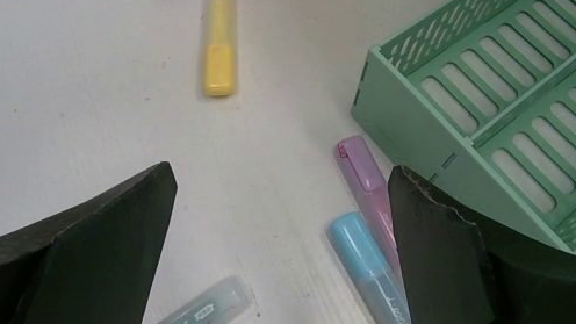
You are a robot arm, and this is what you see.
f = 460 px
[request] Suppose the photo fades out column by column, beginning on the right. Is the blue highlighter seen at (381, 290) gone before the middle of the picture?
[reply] Yes
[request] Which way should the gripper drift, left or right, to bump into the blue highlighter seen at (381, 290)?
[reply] Right
